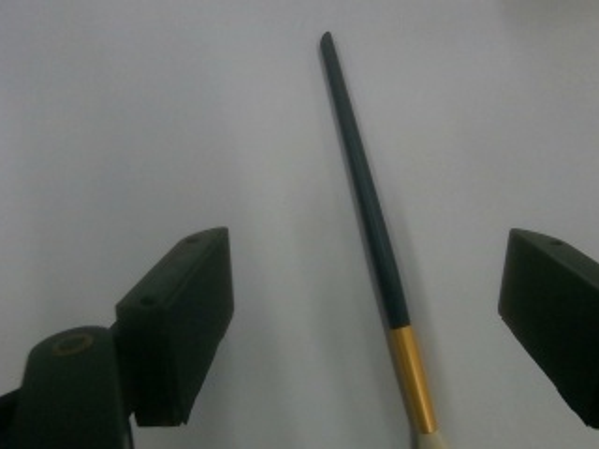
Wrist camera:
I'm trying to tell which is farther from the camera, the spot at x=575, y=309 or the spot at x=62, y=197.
The spot at x=62, y=197.
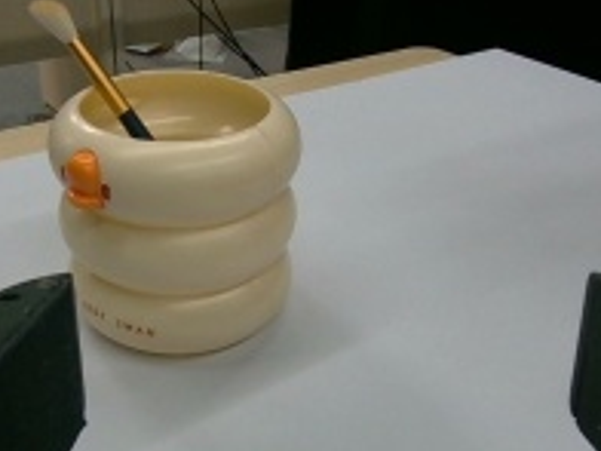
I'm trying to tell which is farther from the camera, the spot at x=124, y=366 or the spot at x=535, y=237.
The spot at x=535, y=237.
